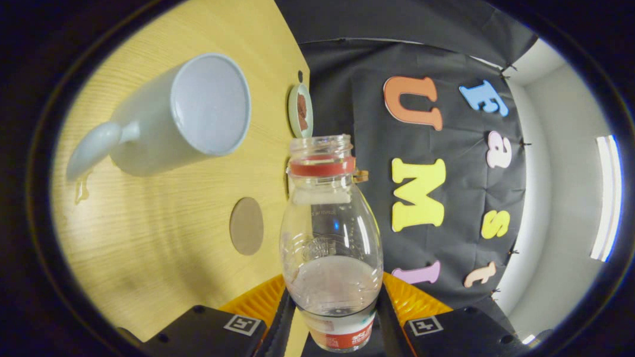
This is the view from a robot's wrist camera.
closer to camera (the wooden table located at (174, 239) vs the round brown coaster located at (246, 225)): wooden table
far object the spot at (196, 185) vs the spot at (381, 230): spot at (381, 230)
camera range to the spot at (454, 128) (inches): 31
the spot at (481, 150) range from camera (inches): 31
